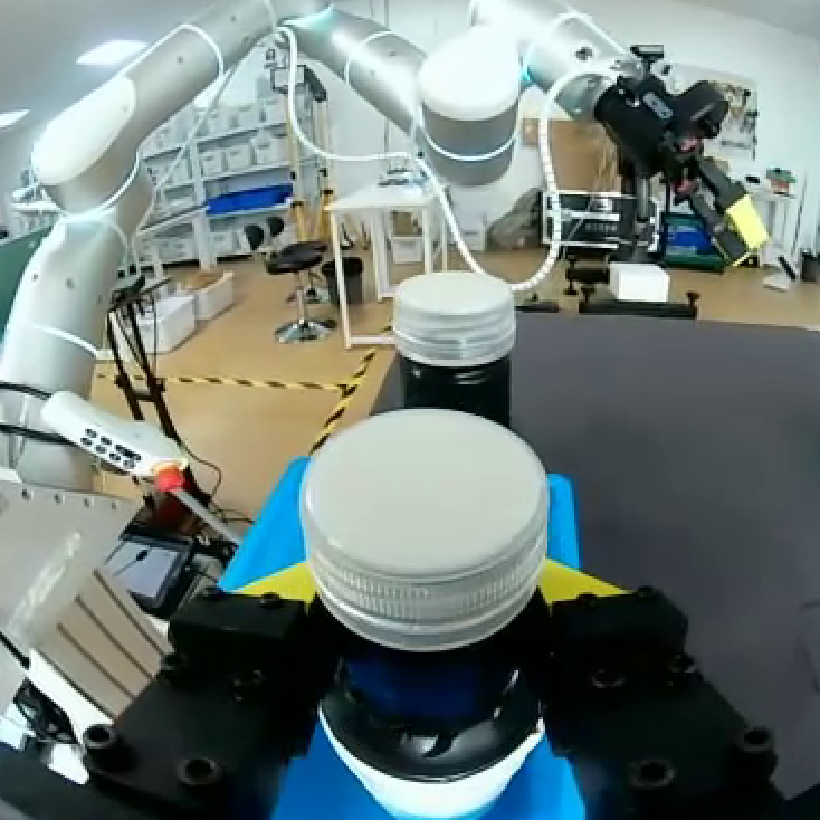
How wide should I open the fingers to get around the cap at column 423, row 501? 0.038m.
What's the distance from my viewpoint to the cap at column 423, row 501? 0.074m.
